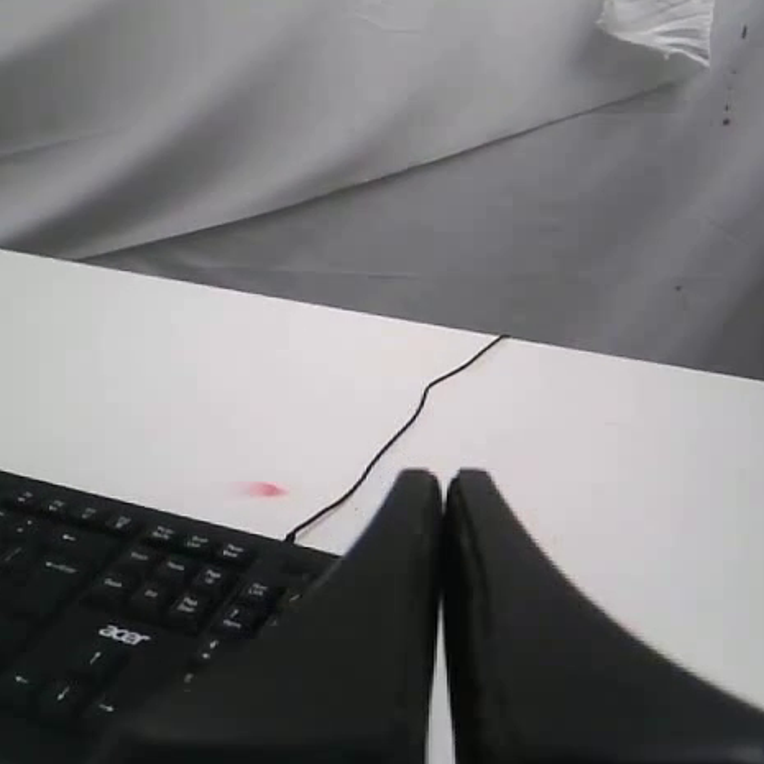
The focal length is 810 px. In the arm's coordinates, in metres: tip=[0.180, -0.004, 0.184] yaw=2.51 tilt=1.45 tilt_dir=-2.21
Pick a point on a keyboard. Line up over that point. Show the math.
Keyboard: pixel (63, 605)
Spot straight below the gripper: below the picture
Gap right in the picture ≈ -0.152 m
Gap up in the picture ≈ 0.184 m
Picture right, in the arm's axes = (cos(yaw), sin(yaw)) = (cos(2.51), sin(2.51)) = (-0.807, 0.590)
Picture up, in the arm's axes = (-sin(yaw), cos(yaw)) = (-0.590, -0.807)
Move = gap right · picture right + gap up · picture up = -0.152 · (-0.807, 0.590) + 0.184 · (-0.590, -0.807) = (0.014, -0.238) m
New position = tip + move = (0.180, -0.004) + (0.014, -0.238) = (0.194, -0.242) m
Length of the move = √(0.014² + (-0.238)²) = 0.238 m
Lined up before moving (within 0.02 m)? 0.238 ≥ 0.02, so no
